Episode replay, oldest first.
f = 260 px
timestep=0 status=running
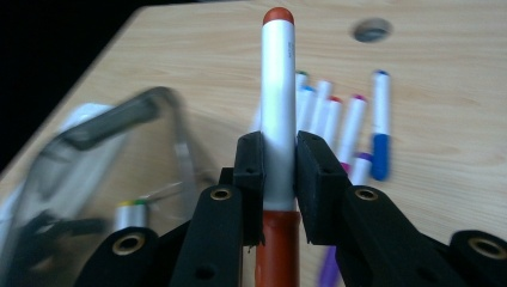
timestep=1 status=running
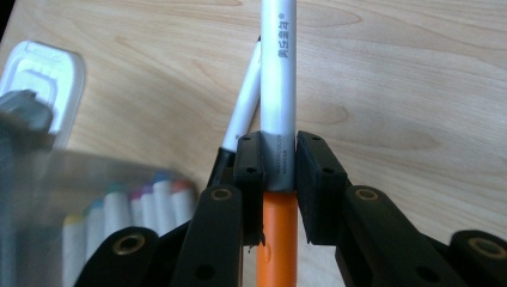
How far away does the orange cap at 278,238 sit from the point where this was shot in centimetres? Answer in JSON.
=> {"estimate_cm": 9.3}
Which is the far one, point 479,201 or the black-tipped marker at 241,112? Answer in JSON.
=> {"estimate": "black-tipped marker at 241,112"}
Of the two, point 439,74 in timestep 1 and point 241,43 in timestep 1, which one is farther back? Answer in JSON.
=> {"estimate": "point 241,43 in timestep 1"}
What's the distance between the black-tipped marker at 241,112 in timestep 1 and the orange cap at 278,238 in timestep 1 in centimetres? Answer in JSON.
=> {"estimate_cm": 10.8}
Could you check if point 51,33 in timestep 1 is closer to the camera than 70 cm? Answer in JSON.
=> {"estimate": true}
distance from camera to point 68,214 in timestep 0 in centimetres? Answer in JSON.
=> {"estimate_cm": 37.1}
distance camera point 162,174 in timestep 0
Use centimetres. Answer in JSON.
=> {"estimate_cm": 35.0}
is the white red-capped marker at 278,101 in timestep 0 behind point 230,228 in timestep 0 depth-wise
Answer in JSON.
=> {"estimate": true}
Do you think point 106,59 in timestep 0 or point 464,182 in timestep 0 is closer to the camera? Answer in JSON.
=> {"estimate": "point 464,182 in timestep 0"}
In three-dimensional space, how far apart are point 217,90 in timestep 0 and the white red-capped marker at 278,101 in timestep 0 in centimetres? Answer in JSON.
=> {"estimate_cm": 30.9}
